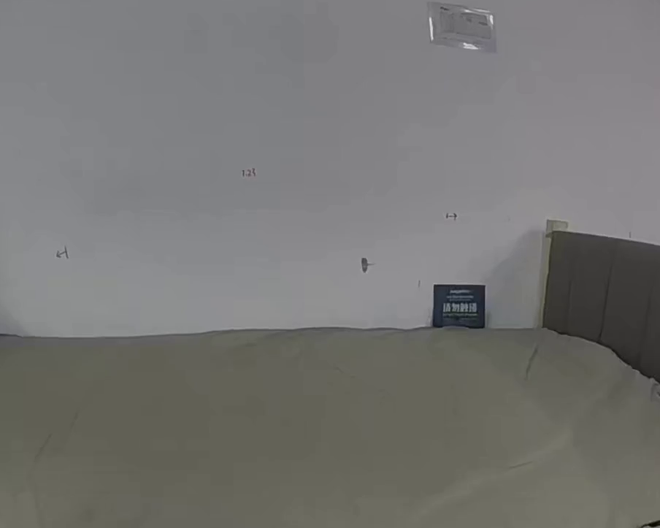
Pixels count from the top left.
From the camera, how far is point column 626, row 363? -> 2.6 feet
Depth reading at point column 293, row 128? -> 4.0 feet
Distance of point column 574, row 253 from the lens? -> 3.5 feet
